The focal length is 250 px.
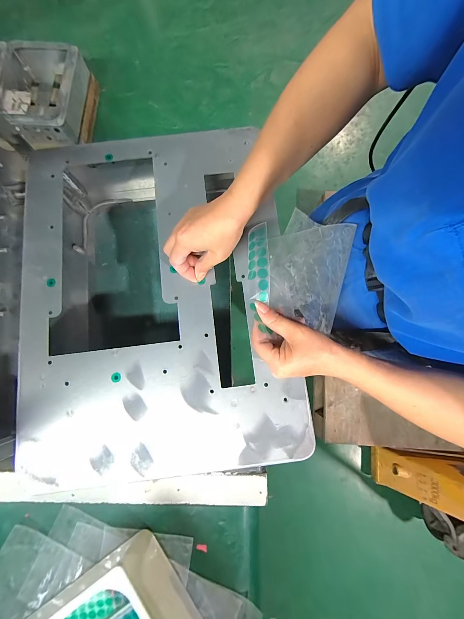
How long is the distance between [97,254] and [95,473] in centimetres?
35.7

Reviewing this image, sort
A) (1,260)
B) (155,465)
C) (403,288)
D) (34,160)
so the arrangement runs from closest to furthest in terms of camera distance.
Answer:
(403,288), (155,465), (34,160), (1,260)

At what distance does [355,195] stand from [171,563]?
2.015 ft

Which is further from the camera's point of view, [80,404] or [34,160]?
[34,160]

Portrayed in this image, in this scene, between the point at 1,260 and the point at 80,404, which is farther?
the point at 1,260

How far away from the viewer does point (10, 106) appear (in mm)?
1232

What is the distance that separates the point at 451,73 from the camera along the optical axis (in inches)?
7.34

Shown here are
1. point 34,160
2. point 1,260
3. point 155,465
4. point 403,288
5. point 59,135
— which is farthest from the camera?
point 59,135

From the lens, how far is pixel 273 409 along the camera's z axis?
11.76 inches

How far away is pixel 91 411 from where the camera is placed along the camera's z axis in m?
0.300

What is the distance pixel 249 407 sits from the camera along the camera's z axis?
0.985ft

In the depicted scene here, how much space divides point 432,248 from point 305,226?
0.209 m

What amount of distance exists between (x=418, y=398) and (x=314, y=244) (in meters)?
0.193

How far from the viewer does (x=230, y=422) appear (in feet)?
0.979

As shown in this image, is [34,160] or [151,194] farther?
[151,194]

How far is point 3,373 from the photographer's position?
430mm

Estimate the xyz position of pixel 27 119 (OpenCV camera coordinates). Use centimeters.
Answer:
(-89.6, -83.5, 110.0)

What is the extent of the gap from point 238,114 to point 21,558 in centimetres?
185.5

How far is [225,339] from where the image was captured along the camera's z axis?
434 mm

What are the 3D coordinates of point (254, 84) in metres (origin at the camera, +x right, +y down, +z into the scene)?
(0.127, -1.292, 1.438)

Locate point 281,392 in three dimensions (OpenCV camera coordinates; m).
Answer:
(0.060, 0.100, 0.302)

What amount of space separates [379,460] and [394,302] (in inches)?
42.34

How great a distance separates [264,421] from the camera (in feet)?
0.975
